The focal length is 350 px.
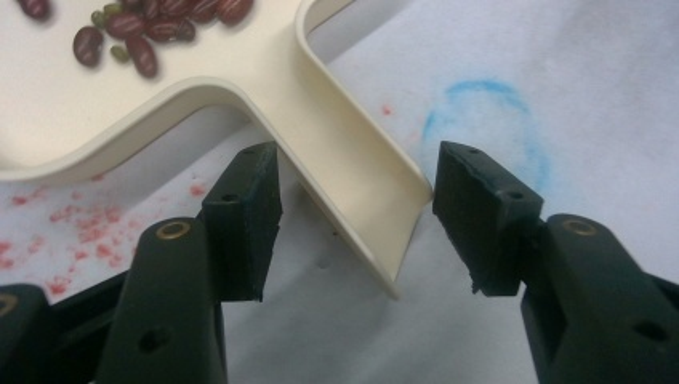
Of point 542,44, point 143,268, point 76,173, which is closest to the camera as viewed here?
point 143,268

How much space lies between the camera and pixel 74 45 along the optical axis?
0.117 m

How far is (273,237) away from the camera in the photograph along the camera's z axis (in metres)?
0.091

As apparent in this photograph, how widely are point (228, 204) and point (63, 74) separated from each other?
9.7 centimetres

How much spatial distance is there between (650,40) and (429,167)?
10.0 cm

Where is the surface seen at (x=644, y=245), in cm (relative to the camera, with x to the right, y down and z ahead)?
(10.5, 1.8, 11.9)

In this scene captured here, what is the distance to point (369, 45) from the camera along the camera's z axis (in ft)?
0.410

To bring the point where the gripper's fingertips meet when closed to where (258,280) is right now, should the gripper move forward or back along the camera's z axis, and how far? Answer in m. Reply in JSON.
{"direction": "back", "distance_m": 0.031}

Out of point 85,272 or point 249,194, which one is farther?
point 85,272

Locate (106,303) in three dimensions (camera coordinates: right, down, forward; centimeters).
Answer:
(-4.5, 2.1, 6.6)

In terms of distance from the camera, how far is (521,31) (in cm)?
12.9

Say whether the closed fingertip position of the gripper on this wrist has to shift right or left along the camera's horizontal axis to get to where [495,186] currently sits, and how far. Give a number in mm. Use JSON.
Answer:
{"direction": "right", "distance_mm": 30}

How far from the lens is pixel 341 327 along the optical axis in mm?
109

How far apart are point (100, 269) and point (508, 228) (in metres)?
0.118

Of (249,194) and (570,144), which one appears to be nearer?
(249,194)

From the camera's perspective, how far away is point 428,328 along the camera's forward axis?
111 millimetres

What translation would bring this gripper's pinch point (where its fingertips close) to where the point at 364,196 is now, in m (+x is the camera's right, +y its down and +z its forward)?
(0.003, 0.006, 0.009)

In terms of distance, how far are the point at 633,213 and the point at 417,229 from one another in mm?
77

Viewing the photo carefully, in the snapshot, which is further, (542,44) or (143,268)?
(542,44)

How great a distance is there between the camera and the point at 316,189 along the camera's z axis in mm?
99

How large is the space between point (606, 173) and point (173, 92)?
144 millimetres

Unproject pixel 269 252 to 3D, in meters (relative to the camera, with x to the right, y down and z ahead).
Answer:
(-0.017, 0.015, 0.087)

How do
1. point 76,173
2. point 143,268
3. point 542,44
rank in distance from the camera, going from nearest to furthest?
point 143,268 → point 76,173 → point 542,44

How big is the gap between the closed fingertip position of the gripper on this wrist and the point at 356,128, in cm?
2.1

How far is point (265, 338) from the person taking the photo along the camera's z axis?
10.8cm

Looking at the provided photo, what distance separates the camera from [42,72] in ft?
0.388
